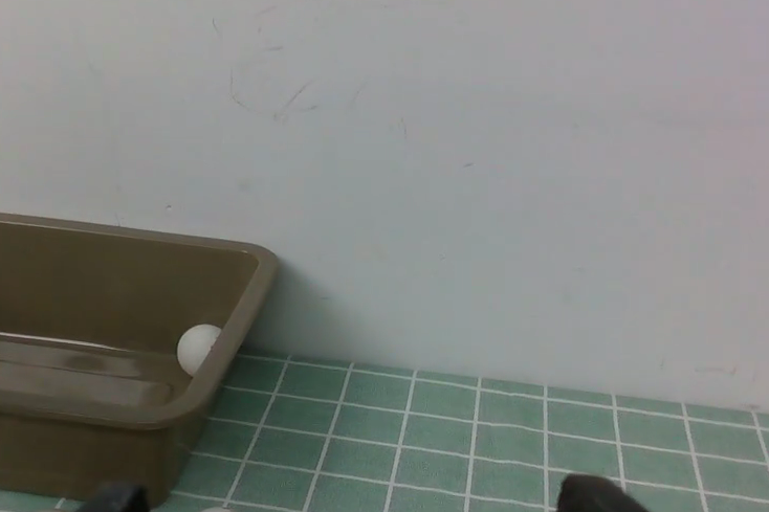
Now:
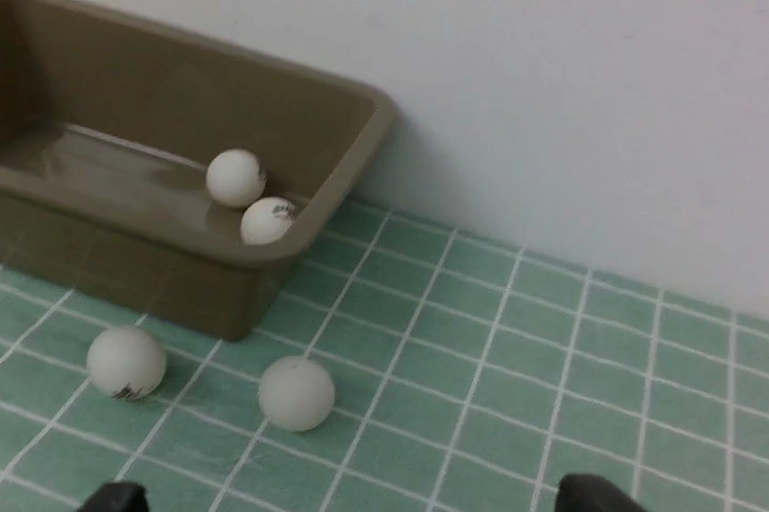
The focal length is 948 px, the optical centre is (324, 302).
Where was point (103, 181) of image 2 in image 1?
[9, 377]
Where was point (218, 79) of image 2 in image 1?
[106, 264]
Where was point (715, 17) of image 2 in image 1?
[530, 143]
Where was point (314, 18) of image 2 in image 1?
[185, 196]
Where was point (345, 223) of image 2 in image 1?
[247, 376]
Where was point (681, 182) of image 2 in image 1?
[538, 287]
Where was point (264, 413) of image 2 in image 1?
out of view
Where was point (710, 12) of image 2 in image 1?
[525, 139]
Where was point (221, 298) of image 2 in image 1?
[133, 468]
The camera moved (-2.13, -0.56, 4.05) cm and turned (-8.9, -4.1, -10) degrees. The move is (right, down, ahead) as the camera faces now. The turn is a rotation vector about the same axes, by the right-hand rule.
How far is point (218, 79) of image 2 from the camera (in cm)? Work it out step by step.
Same point in image 1: (106, 264)
Lens distortion: small
Without the rotation = (106, 264) rotated by (8.9, 4.1, 10) degrees = (195, 85)
Parallax in x = 195 - 218 = -23 px
Pixels from centre = 195 - 324 = -129 px
Depth = (focal length · move right - pixels from centre · move ahead) / parallax = (948 · (-2.13) - (-129) · 4.05) / (-23) = (-2019.24 - (-522.45)) / (-23) = -1496.79 / (-23) = 65.1 cm
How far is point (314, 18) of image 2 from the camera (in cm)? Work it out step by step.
Same point in image 1: (185, 196)
Lens distortion: small
Without the rotation = (185, 196) rotated by (8.9, 4.1, 10) degrees = (284, 28)
Parallax in x = 284 - 314 = -30 px
Pixels from centre = 284 - 324 = -40 px
Depth = (focal length · move right - pixels from centre · move ahead) / parallax = (948 · (-2.13) - (-40) · 4.05) / (-30) = (-2019.24 - (-162)) / (-30) = -1857.24 / (-30) = 61.9 cm
